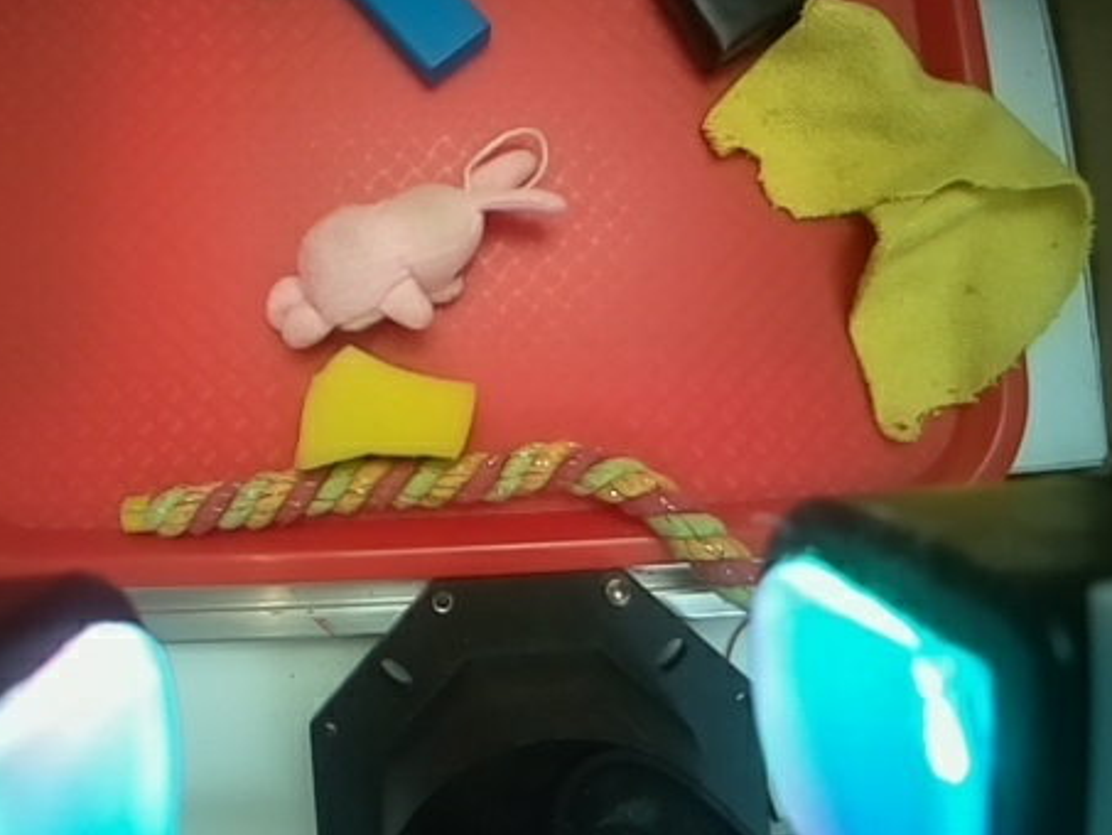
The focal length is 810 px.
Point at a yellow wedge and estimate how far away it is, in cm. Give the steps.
Position in the image: (381, 411)
Endpoints: (303, 408), (474, 408)
Size in pixels = 474 - 303 = 171 px
Actual size ≈ 5.6 cm
Distance from the camera = focal length × actual size / size in pixels = 810 × 5.6 / 171 = 26.5 cm
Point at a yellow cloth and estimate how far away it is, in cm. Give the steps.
Position in the image: (929, 205)
Endpoints: (739, 79), (1026, 347)
Size in pixels = √((1026 - 739)² + (347 - 79)²) = 393 px
Actual size ≈ 14.1 cm
Distance from the camera = focal length × actual size / size in pixels = 810 × 14.1 / 393 = 29.1 cm
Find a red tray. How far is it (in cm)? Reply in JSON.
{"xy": [45, 227], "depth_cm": 29.1}
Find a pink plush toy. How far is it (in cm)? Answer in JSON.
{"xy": [391, 256], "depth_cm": 26.0}
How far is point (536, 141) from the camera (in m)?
0.297
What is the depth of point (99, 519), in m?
0.282
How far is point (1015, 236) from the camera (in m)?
0.276
